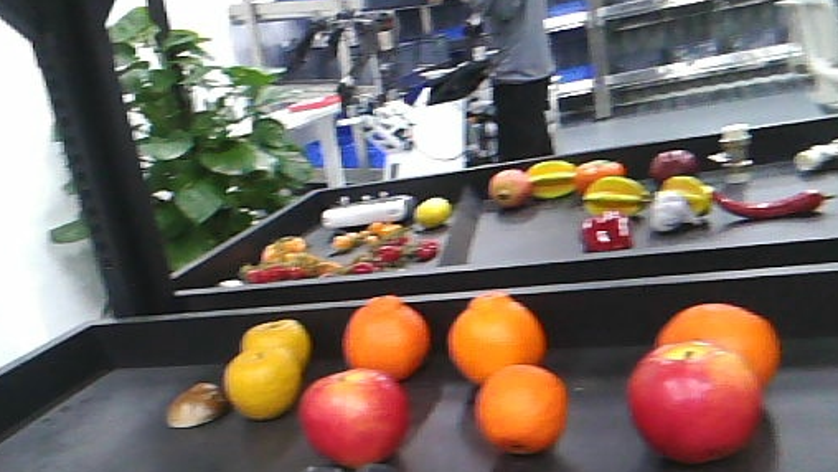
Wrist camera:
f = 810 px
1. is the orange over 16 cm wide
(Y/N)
N
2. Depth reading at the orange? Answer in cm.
67.8 cm from the camera.
